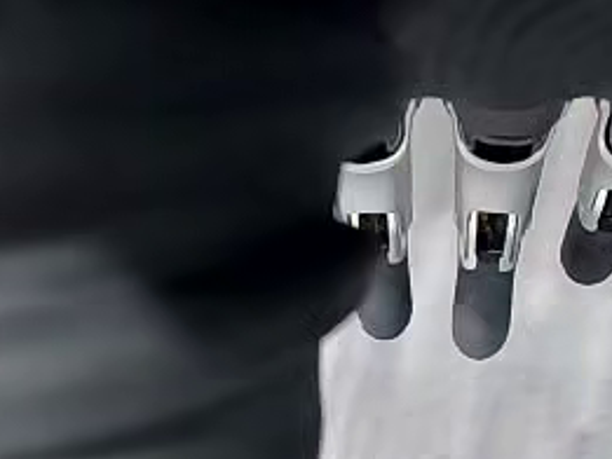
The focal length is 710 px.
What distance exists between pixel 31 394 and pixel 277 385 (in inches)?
0.67

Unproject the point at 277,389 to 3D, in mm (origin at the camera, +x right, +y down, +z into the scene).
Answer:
(-2, 13, 56)

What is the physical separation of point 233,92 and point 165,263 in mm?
12

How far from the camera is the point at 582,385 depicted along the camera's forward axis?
571mm

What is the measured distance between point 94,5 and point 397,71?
0.02 m

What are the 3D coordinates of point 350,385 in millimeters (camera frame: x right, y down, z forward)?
(42, 154, 699)

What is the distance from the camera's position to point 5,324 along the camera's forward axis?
0.05 m

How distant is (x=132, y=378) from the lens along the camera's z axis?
0.166 feet

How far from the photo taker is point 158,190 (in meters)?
0.05

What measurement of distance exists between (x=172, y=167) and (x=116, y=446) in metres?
0.02

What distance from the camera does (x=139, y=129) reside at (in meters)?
0.05

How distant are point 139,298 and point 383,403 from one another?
2.118 ft

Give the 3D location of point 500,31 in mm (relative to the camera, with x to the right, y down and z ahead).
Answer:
(19, -19, 70)

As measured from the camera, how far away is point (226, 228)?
0.171 ft

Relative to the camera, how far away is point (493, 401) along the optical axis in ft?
2.00

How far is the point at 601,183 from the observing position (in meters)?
0.14

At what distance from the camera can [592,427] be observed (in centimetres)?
55.1

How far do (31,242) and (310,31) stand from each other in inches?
0.89
